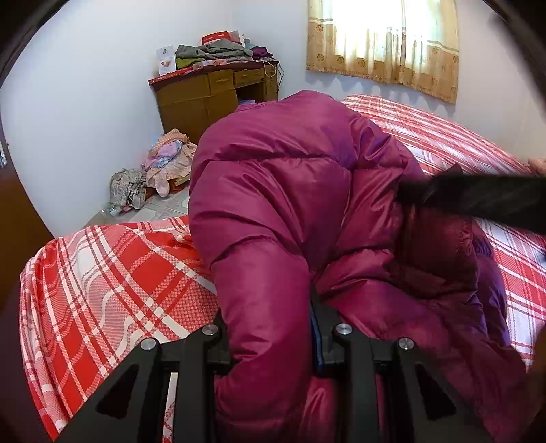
Give the depth of the point at (393, 75) relative to the camera. Answer in a sentence. From where the picture was taken, the point at (393, 75) is about 124.3 cm away.
Give the depth of the bed at (113, 272) relative to the camera. Answer in a sentence. From where the picture was taken, the bed at (113, 272) is about 15.9 cm away.
Give the depth of the magenta puffer jacket at (307, 211) relative to the camera. Answer in a sentence. From where the picture was taken, the magenta puffer jacket at (307, 211) is about 11.2 cm away.
Give the depth of the point at (277, 264) relative to the camera. Answer in a sentence. From where the picture was taken, the point at (277, 264) is about 9.1 cm away.
Give the depth of the point at (274, 249) relative to the camera. Answer in a sentence. From where the picture was taken, the point at (274, 249) is about 9.4 cm away.
Give the depth of the point at (151, 84) relative to the camera. Answer in a sentence. From where the picture was taken, the point at (151, 84) is about 112.6 cm away.
